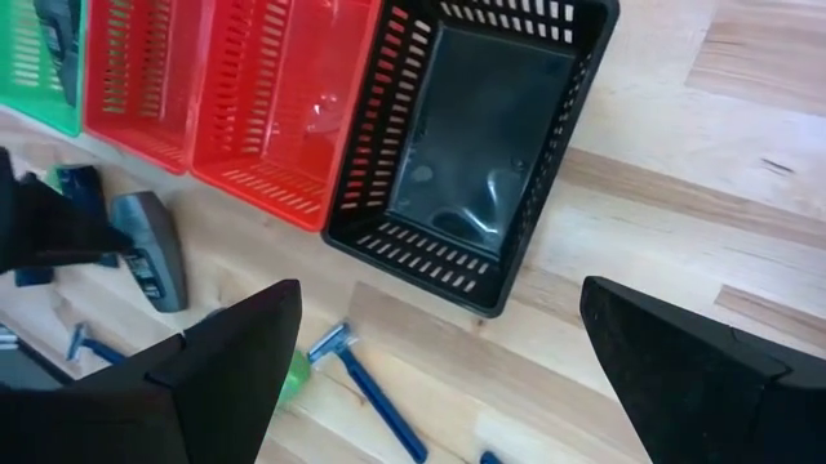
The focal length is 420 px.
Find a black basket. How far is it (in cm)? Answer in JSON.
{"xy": [483, 65], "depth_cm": 24.5}
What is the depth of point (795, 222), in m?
0.200
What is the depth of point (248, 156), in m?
0.312
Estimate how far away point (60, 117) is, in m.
0.344
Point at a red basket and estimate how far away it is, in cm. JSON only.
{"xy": [288, 44], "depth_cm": 29.6}
